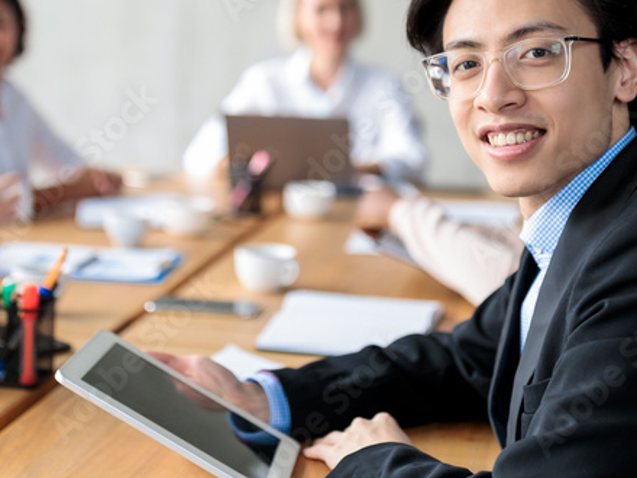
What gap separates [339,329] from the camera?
6.33 ft

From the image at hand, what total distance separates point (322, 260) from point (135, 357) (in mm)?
1184

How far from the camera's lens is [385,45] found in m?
4.98

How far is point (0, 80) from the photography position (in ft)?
11.4

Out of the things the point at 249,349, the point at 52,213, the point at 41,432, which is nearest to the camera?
the point at 41,432

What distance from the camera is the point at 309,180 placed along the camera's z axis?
334cm

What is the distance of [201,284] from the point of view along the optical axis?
89.4 inches

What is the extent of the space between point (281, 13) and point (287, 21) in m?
0.44

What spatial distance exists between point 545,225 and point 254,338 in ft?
2.37

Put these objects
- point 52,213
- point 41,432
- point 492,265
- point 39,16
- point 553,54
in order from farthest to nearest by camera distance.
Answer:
point 39,16, point 52,213, point 492,265, point 41,432, point 553,54

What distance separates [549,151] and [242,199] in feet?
6.12

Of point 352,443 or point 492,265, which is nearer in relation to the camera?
point 352,443

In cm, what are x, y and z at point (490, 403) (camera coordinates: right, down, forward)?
(20, 20, 138)

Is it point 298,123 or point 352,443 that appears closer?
point 352,443

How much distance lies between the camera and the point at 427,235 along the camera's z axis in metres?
2.30

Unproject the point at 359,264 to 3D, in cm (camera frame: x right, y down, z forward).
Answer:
(9, 6, 251)

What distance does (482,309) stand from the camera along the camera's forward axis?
1566 millimetres

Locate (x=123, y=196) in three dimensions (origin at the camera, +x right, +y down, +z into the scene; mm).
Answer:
(-575, -125, 3254)

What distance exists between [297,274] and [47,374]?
75cm

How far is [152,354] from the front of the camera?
143 centimetres

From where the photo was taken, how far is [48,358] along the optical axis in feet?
5.30

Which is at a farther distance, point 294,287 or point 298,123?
point 298,123

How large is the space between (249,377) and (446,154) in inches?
144
